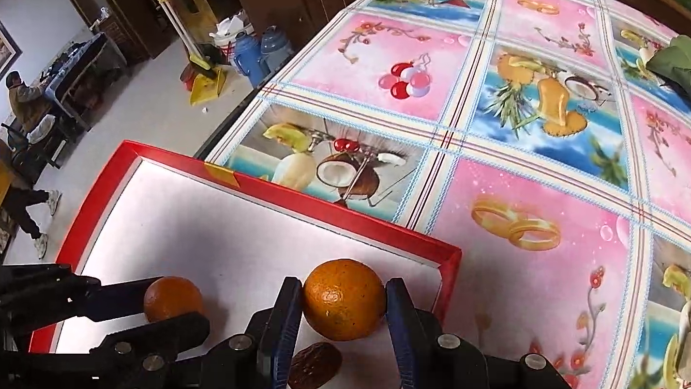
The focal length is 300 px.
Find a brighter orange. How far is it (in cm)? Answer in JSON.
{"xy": [345, 300], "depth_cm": 11.0}
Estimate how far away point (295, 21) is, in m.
1.208
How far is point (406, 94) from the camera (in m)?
0.205
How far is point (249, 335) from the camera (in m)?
0.081
